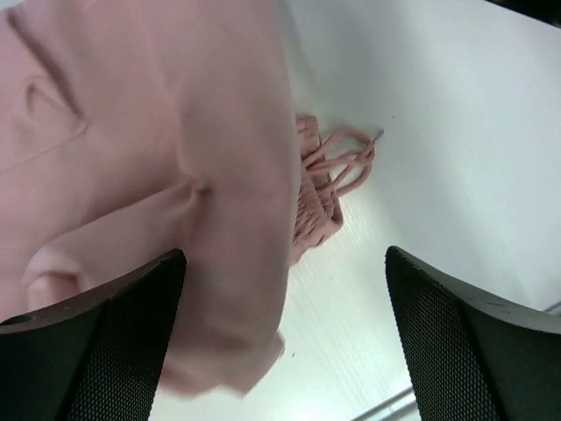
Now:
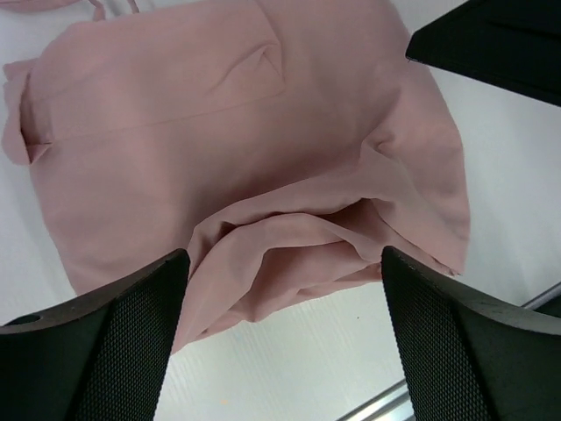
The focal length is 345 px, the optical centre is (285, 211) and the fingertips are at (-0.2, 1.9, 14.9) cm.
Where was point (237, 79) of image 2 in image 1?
[16, 126]
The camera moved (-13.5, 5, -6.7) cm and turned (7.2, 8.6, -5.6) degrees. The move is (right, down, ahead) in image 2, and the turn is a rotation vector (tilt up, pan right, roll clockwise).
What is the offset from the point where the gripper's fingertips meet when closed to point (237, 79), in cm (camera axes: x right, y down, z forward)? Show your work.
Match in image 1: (16, 126)
Lens distortion: small
Without the rotation = (16, 126) rotated by (-7.2, -8.6, 5.6) degrees = (-59, 131)
Disparity in x = -59 - 237 = -296 px
Pixels from centre = -59 - 285 = -344 px
Depth = (focal length × move right - pixels from centre × move ahead) / disparity = (345 × (-13.5) - (-344) × (-6.7)) / (-296) = (-4657.5 - 2304.8) / (-296) = -6962.3 / (-296) = 23.5 cm
Right of the camera = (x - centre x) × depth / focal length = (237 - 285) × 23.5 / 345 = -3.3 cm
Down from the camera = (y - centre y) × depth / focal length = (79 - 211) × 23.5 / 345 = -9.0 cm
From the fingertips = (right, down, depth) - fingertips = (-3.3, -9.0, 23.5) - (-0.2, 1.9, 14.9) = (-3.1, -10.9, 8.6) cm
Would closing now pinch that exact spot? no
